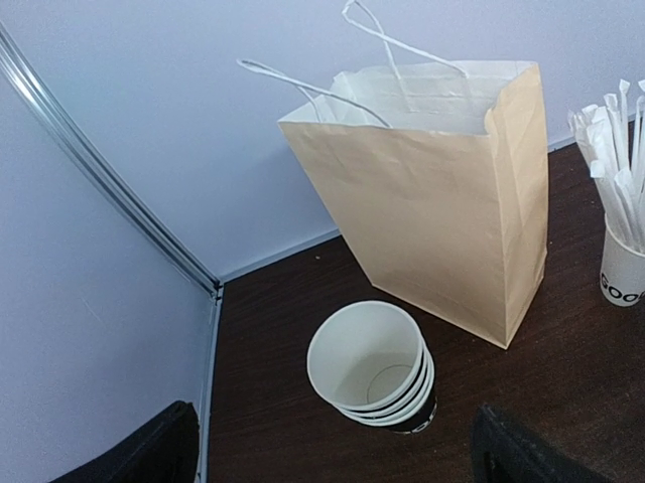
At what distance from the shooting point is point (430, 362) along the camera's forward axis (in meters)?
0.252

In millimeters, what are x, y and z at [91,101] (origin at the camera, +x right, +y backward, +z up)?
(-374, -400, 234)

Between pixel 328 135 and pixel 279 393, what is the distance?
0.335m

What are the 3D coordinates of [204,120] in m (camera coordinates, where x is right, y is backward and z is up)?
(-0.190, -0.456, 0.196)

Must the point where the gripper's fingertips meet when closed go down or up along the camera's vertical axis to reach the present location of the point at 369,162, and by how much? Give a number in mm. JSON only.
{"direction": "up", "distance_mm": 122}

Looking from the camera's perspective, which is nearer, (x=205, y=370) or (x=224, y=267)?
(x=205, y=370)

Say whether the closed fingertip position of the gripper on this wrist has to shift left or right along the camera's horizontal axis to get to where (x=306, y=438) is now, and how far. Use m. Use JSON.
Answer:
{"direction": "left", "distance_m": 0.031}

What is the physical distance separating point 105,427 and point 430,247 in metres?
0.435

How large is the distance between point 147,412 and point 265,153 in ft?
1.399

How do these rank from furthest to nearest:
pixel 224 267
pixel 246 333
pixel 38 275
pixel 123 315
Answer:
1. pixel 224 267
2. pixel 246 333
3. pixel 123 315
4. pixel 38 275

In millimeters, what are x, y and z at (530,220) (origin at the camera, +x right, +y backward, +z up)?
(176, -265, 27)

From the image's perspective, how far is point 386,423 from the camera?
0.246 metres

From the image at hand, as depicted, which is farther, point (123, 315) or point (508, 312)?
point (123, 315)

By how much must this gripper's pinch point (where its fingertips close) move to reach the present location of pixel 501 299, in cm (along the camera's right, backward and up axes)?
(14.7, -17.5, 1.1)

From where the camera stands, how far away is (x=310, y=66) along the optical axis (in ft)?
1.384

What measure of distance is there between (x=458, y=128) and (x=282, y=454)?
1.357 feet

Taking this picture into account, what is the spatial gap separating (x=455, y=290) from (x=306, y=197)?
1.060 feet

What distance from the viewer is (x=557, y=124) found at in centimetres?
49.0

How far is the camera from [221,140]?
0.481 meters

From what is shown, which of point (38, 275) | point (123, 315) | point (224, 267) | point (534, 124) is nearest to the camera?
point (534, 124)

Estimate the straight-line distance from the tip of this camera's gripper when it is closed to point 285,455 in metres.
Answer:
0.335

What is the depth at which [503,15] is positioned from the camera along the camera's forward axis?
14.63 inches

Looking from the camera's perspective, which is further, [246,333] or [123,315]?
[246,333]

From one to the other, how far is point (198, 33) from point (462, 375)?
54.3cm

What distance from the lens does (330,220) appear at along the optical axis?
1.978 feet

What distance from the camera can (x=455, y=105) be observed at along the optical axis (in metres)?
0.275

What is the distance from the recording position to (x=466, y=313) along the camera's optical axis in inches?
13.40
